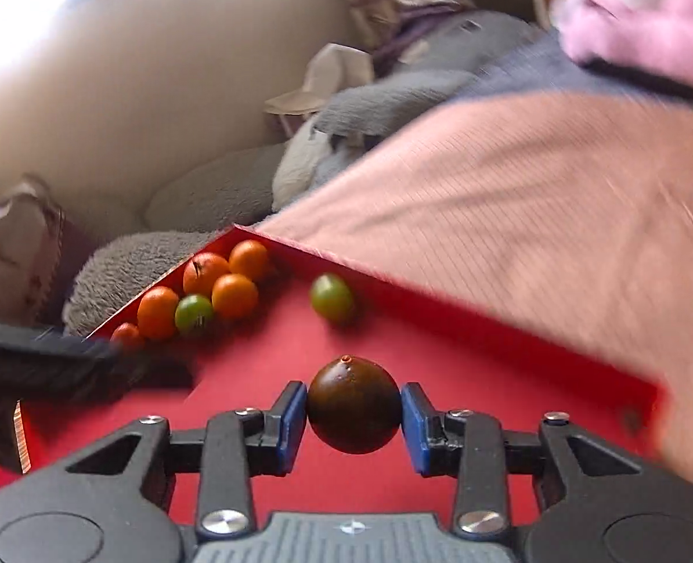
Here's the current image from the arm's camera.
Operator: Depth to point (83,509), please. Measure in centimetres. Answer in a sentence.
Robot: From the viewpoint of this photo, point (83,509) is 5.1 cm away.
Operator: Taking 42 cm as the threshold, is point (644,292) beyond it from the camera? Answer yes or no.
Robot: no
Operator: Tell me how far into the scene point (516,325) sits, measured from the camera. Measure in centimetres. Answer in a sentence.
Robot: The camera sees point (516,325) at a depth of 18.8 cm.
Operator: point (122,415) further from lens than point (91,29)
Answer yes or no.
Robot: no
